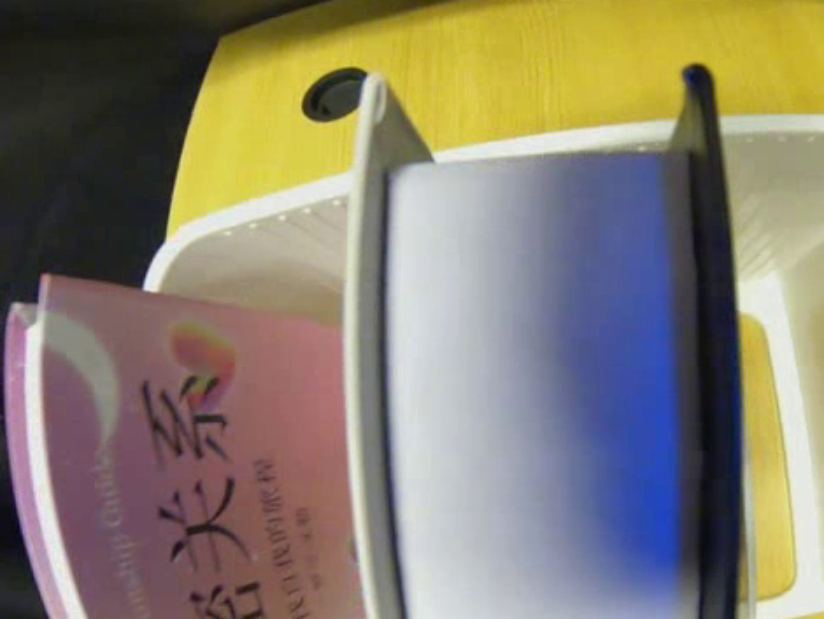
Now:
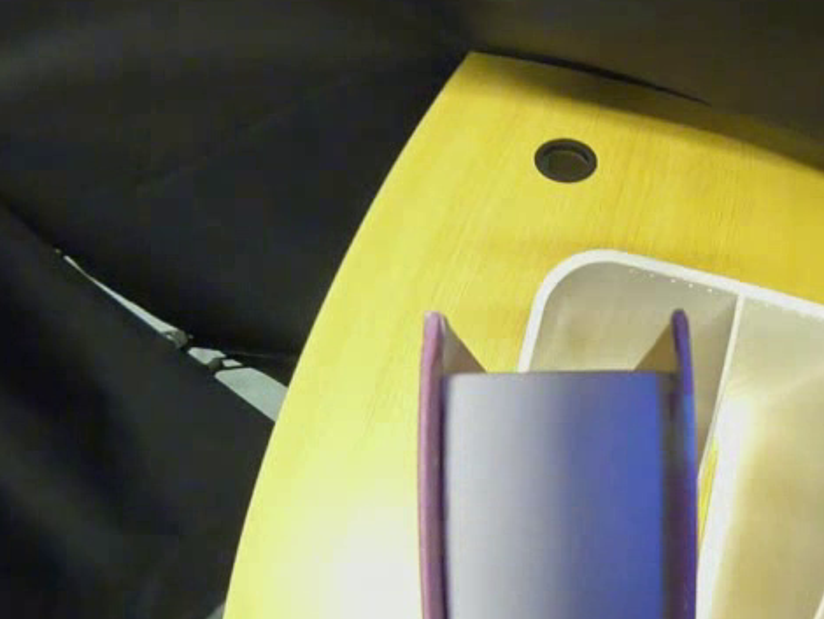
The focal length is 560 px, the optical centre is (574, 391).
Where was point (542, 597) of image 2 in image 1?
moved
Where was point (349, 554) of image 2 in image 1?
hidden
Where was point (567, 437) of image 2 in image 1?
moved
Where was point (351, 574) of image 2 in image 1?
out of view
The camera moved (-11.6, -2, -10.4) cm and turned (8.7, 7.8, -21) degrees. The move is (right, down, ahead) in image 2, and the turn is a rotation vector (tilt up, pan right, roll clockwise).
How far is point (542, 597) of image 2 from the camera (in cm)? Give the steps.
Same point in image 1: it moved, so can't triangulate
Estimated depth ≈ 7.5 cm
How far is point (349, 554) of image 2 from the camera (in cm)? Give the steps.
Same point in image 1: hidden, so can't triangulate
Estimated depth ≈ 32.7 cm
